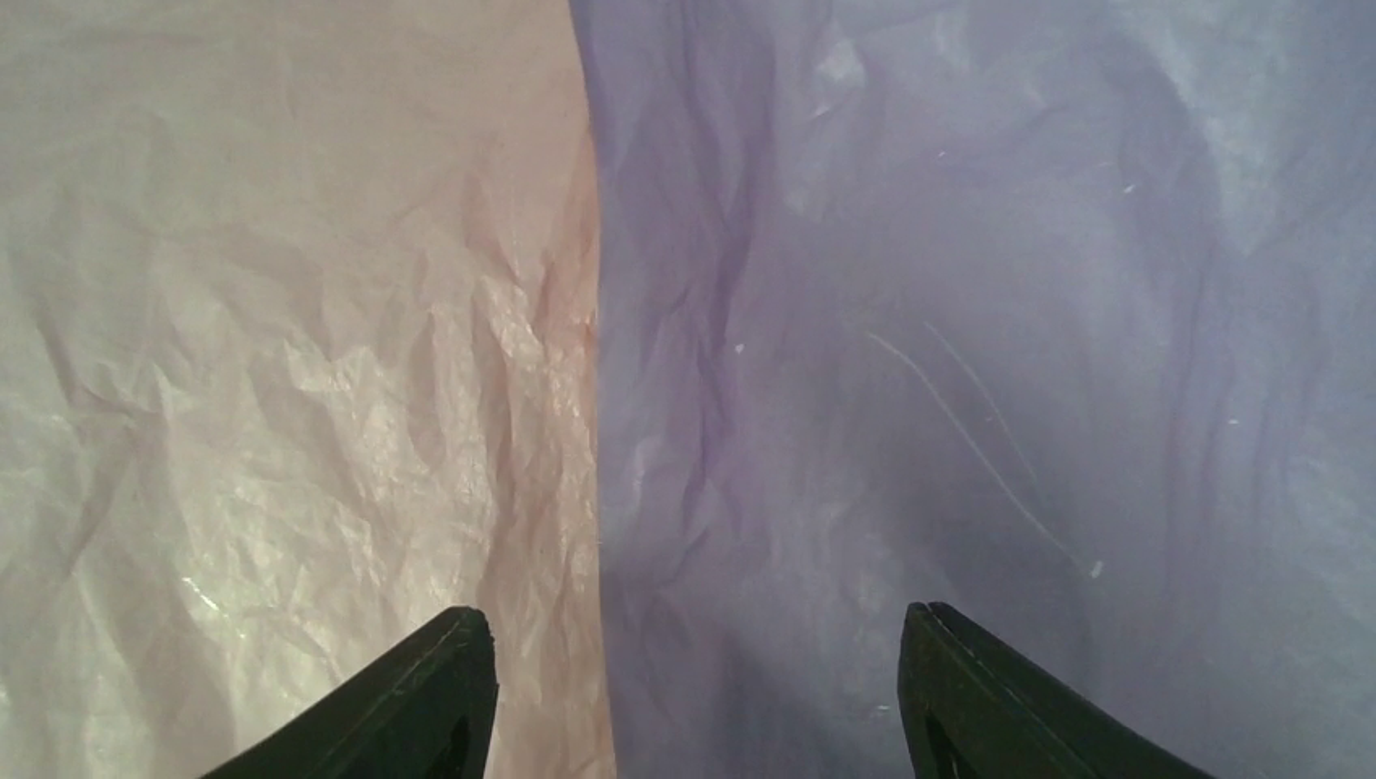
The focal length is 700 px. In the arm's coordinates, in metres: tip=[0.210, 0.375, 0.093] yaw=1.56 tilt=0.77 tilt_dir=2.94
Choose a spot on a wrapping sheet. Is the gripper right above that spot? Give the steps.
Wrapping sheet: at (299, 190)
Where the gripper would land: (651, 631)
Error right in the image ~ -0.099 m
Error up in the image ~ 0.114 m
Image right, in the arm's axes = (cos(yaw), sin(yaw)) = (cos(1.56), sin(1.56)) = (0.011, 1.000)
Image up, in the arm's axes = (-sin(yaw), cos(yaw)) = (-1.000, 0.011)
Move = error right * image right + error up * image up = -0.099 * (0.011, 1.000) + 0.114 * (-1.000, 0.011) = (-0.115, -0.098) m
Goal = tip + move = (0.210, 0.375) + (-0.115, -0.098) = (0.095, 0.277) m
Distance to move = sqrt((-0.115)**2 + (-0.098)**2) = 0.151 m
Lined up (within 0.02 m)? 0.151 >= 0.02, so no
